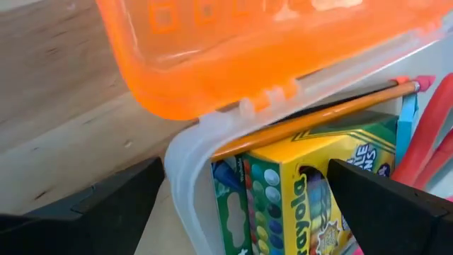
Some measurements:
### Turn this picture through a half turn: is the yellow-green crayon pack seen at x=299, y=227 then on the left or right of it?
Left

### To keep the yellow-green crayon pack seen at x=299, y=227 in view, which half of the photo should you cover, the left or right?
Left

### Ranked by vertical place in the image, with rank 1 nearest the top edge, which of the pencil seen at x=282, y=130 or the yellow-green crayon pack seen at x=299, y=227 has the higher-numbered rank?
The yellow-green crayon pack

